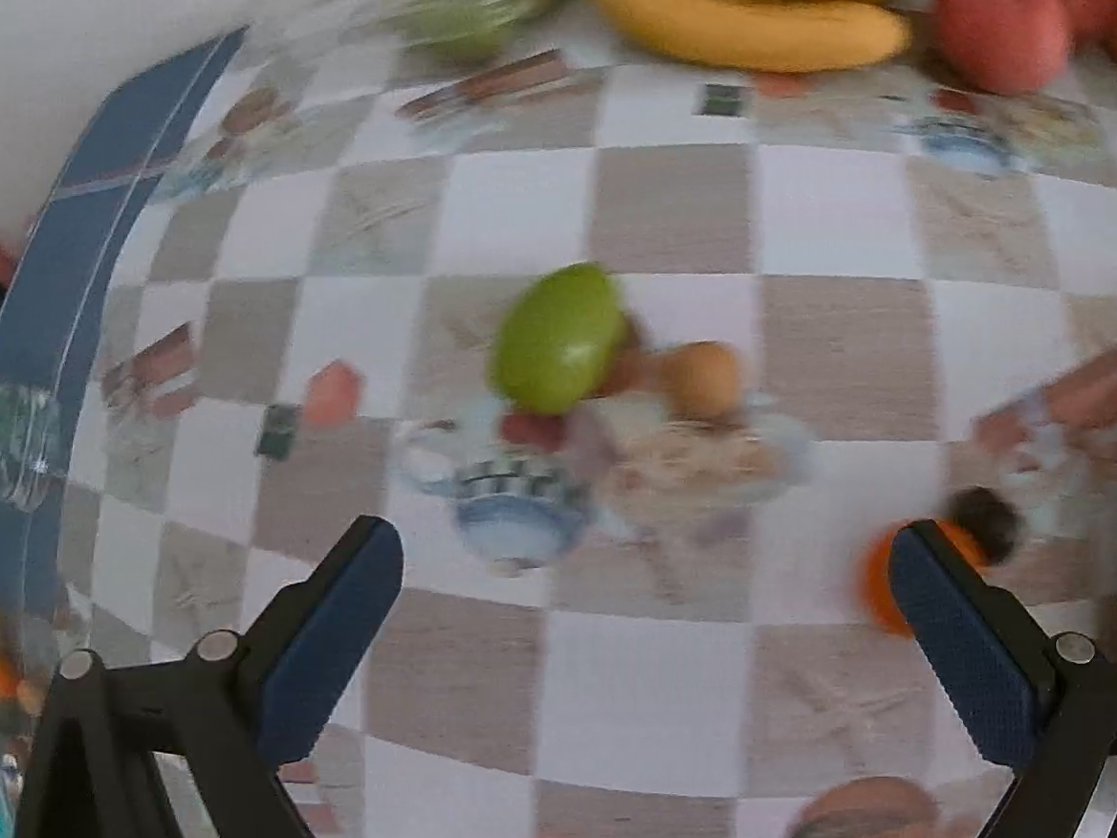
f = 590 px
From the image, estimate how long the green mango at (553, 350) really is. 5.2 centimetres
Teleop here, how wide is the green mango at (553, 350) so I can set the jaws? 3.6 centimetres
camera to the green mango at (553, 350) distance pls 17.8 centimetres
